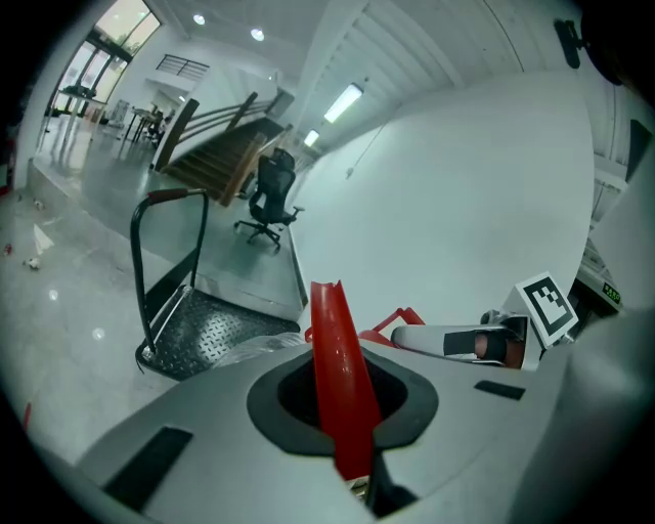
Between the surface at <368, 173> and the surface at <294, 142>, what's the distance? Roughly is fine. Estimated: 16ft.
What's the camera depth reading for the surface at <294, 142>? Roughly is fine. Estimated at 15ft.
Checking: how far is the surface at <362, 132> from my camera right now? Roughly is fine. Around 7ft.
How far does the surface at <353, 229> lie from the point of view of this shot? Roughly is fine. Close to 4ft.
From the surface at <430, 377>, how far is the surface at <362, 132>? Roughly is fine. approx 10ft
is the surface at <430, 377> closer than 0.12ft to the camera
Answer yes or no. No.
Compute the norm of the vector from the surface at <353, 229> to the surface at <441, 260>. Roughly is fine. Roughly 2ft in a straight line.
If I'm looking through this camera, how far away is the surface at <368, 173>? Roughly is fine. 4ft, roughly.
